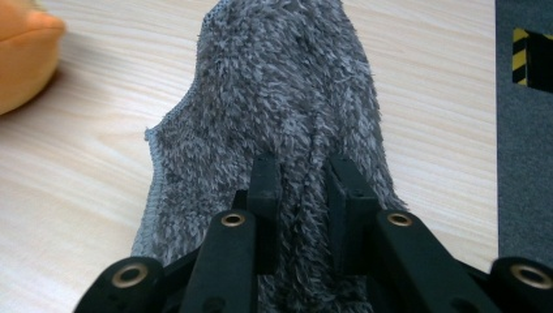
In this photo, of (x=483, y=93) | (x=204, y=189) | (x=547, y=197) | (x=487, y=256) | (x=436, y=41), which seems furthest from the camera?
(x=547, y=197)

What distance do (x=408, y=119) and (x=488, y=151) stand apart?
6.5 centimetres

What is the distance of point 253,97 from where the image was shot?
0.377ft

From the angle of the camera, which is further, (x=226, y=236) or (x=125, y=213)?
(x=125, y=213)

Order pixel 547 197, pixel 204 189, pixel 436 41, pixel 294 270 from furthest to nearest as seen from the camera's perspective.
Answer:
1. pixel 547 197
2. pixel 436 41
3. pixel 204 189
4. pixel 294 270

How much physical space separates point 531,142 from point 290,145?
4.137 feet

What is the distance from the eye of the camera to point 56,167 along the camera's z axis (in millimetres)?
212

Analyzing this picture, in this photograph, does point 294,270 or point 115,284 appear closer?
point 115,284

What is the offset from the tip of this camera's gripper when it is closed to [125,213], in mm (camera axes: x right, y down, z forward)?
(-113, 33, 84)

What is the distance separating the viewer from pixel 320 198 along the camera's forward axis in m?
0.092

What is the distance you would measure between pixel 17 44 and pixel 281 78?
208 millimetres

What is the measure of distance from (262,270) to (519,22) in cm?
182.9

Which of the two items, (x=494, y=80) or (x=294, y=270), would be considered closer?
(x=294, y=270)

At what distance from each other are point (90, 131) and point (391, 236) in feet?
0.801

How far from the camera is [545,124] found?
40.67 inches

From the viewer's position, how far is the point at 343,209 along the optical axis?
75 millimetres

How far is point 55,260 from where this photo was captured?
181mm

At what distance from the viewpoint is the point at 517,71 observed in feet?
3.895

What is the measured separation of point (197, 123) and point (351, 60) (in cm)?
7.7

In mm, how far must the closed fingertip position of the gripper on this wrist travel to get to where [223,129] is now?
39

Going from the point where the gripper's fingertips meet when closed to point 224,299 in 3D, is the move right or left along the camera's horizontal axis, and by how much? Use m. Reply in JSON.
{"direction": "left", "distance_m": 0.018}

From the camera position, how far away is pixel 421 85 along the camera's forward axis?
0.255 m

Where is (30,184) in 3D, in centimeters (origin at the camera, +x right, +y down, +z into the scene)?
(-17.9, 2.1, 20.6)

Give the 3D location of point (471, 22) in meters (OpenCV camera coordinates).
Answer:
(0.207, -0.141, 0.298)

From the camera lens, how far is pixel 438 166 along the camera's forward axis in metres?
0.216

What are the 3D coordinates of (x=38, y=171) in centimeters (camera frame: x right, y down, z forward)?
(-17.8, 1.1, 21.1)

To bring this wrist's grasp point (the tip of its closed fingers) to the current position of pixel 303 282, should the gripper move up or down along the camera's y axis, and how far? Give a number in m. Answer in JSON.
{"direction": "down", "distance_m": 0.034}
